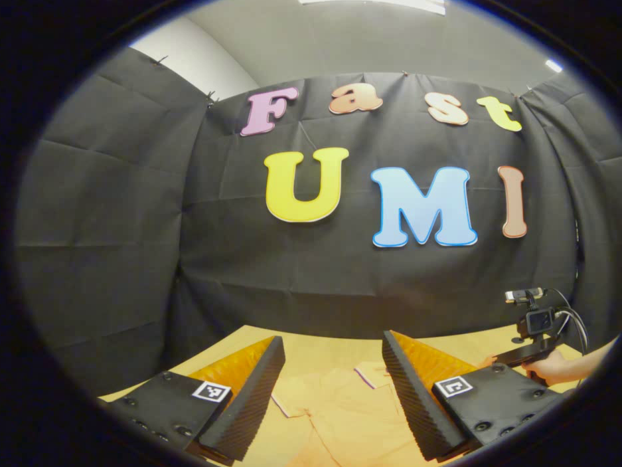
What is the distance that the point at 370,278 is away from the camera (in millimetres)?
682

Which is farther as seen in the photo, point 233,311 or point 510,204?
point 233,311

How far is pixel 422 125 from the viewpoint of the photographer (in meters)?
0.697

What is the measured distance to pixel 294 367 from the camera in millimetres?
475

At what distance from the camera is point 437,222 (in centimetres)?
64.5

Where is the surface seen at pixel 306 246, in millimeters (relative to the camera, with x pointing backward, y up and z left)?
(-766, -54, 17)

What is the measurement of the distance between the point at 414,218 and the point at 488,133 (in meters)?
0.636

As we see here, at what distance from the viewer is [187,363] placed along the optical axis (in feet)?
1.371

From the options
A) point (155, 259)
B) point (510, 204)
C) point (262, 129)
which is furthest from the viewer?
point (262, 129)

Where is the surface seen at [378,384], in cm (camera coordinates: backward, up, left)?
(-36.6, -41.0, -15.0)

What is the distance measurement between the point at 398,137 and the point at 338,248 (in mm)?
564

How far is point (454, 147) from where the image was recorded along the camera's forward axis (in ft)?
2.118

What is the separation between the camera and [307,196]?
0.800 m

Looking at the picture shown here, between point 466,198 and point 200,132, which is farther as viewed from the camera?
point 200,132

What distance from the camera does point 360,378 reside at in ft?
1.315

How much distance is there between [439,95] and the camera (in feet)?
2.223

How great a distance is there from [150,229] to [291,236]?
2.232 ft

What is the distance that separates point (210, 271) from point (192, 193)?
47.2 cm

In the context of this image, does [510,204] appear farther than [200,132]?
No

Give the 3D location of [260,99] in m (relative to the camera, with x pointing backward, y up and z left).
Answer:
(-0.987, 0.885, 0.316)

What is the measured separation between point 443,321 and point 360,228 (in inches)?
19.34

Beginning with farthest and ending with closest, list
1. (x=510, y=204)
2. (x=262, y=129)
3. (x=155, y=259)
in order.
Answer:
(x=262, y=129)
(x=155, y=259)
(x=510, y=204)

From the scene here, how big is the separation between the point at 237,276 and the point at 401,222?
2.234 feet
